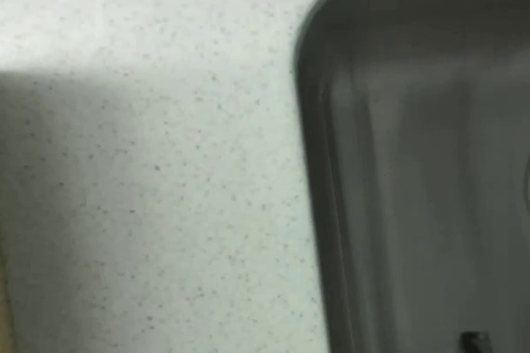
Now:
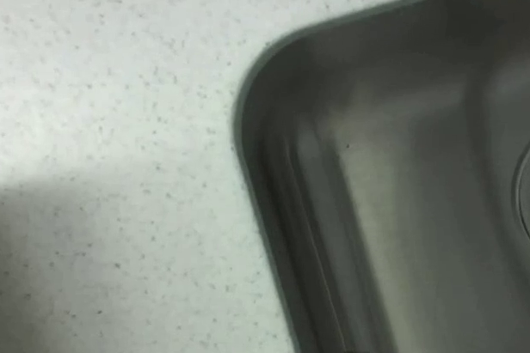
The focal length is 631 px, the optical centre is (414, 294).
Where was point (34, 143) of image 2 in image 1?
[92, 32]
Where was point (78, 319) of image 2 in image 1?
[109, 215]
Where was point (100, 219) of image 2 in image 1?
[147, 119]
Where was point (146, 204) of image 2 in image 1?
[196, 112]
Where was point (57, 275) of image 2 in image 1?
[94, 168]
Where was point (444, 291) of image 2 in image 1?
[447, 256]
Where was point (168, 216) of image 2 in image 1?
[215, 127]
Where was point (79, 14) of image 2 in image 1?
out of view
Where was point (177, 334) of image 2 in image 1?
[207, 245]
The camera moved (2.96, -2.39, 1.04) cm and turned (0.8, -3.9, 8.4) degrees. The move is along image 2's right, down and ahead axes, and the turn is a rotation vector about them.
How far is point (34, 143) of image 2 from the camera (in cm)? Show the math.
Match in image 1: (92, 32)
Lens distortion: small
Corrected for the turn = (92, 32) rotated by (-0.8, 3.9, -8.4) degrees = (113, 95)
Shift in x = 113 − 34 = 79 px
Pixels from centre = 113 − 414 = -301 px
Depth = (focal length × move right − pixels from centre × move ahead) / shift = (631 × 2.96 − (-301) × 1.04) / 79 = (1867.76 − (-313.04)) / 79 = 2180.8 / 79 = 27.6 cm
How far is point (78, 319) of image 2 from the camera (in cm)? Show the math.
Match in image 1: (109, 215)
Lens distortion: small
Corrected for the turn = (109, 215) rotated by (-0.8, 3.9, -8.4) degrees = (153, 267)
Shift in x = 153 − 78 = 75 px
Pixels from centre = 153 − 414 = -261 px
Depth = (focal length × move right − pixels from centre × move ahead) / shift = (631 × 2.96 − (-261) × 1.04) / 75 = (1867.76 − (-271.44)) / 75 = 2139.2 / 75 = 28.5 cm
